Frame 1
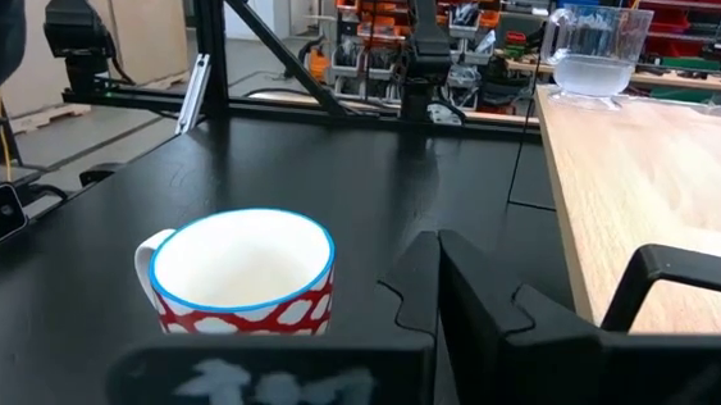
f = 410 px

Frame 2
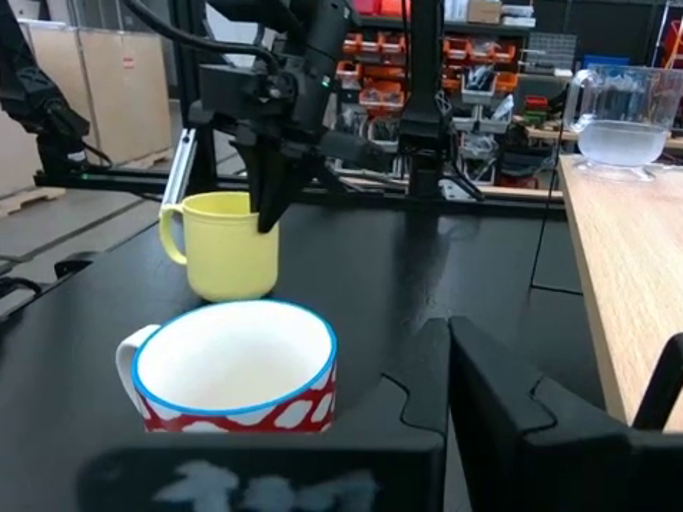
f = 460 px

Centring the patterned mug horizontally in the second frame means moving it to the right.
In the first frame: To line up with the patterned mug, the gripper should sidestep left.
